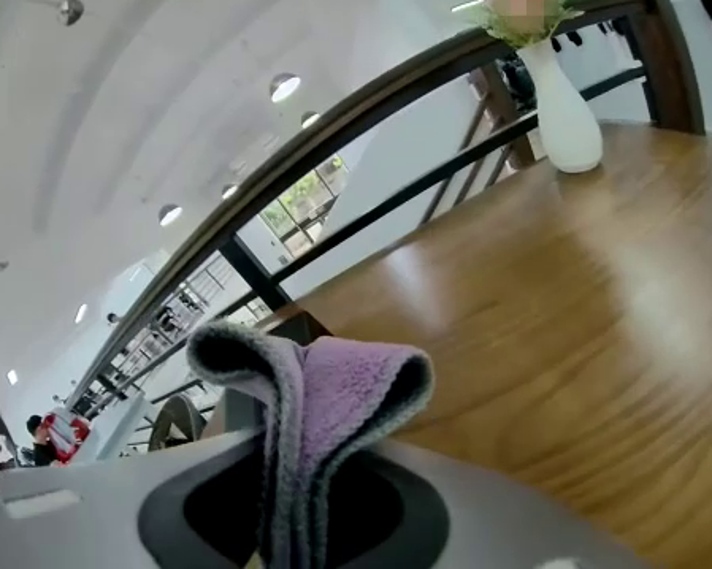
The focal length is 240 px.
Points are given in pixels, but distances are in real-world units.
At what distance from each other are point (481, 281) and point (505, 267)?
3.6 centimetres

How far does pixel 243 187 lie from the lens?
528 mm

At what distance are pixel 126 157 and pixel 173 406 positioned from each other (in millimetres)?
4947

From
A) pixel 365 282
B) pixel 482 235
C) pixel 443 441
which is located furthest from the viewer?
pixel 365 282

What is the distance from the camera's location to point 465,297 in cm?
29.2

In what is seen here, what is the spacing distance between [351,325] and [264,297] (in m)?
0.37

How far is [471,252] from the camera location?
1.165 feet

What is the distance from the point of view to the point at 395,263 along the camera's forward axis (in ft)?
1.49

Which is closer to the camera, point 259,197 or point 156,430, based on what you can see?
point 259,197

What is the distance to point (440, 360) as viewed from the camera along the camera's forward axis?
23.9 centimetres

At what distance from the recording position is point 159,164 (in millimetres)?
3761

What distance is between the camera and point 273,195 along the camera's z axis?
1.805ft

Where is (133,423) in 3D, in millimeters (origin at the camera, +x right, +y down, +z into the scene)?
(-952, 605, 661)

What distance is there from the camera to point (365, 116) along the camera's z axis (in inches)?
19.24

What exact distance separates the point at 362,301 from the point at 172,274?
1.962 feet

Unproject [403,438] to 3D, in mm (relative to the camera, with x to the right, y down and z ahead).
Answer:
(47, 132, 189)

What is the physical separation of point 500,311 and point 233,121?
6106 mm

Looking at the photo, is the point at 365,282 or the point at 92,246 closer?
the point at 365,282

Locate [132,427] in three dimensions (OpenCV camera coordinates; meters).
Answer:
(-0.950, 0.615, 0.647)

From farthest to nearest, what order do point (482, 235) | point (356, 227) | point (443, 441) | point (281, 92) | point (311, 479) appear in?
1. point (281, 92)
2. point (356, 227)
3. point (482, 235)
4. point (443, 441)
5. point (311, 479)

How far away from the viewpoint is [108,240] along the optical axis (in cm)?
355.2

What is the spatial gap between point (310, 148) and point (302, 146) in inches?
0.72

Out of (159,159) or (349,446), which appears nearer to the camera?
(349,446)
